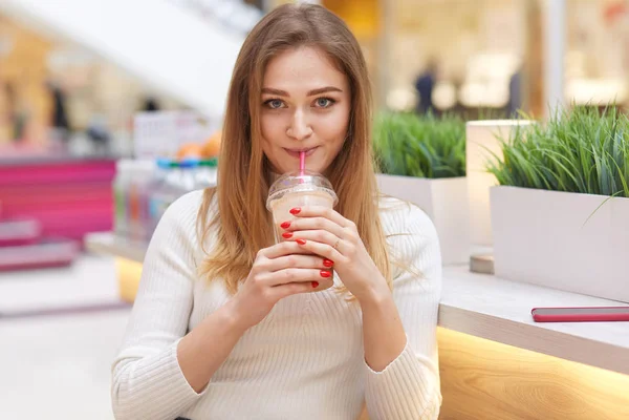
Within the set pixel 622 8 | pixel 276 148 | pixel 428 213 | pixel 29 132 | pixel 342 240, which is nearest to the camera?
pixel 342 240

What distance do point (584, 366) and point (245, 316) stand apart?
0.65 metres

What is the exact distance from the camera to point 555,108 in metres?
2.12

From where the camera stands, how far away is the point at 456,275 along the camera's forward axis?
227 centimetres

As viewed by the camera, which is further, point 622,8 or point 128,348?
point 622,8

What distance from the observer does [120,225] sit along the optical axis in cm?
382

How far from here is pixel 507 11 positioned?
952 cm

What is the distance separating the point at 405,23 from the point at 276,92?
999cm

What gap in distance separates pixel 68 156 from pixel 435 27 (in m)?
4.63

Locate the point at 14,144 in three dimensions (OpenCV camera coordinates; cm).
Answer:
(-382, -83, 1137)

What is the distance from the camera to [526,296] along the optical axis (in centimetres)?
194

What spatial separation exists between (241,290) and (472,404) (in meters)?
0.68

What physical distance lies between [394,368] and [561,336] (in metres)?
0.33

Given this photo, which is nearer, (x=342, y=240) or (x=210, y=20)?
(x=342, y=240)

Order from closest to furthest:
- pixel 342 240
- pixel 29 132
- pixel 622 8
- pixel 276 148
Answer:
pixel 342 240 < pixel 276 148 < pixel 622 8 < pixel 29 132

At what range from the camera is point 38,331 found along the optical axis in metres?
5.71

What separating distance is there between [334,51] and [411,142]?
75 centimetres

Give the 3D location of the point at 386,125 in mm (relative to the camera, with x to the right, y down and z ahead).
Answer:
(216, -254, 2688)

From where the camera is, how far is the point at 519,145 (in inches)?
82.1

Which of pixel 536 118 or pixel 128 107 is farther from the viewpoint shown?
pixel 128 107

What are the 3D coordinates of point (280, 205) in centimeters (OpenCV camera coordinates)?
(-6, -1, 161)

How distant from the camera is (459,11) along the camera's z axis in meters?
10.4

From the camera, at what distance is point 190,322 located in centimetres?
192
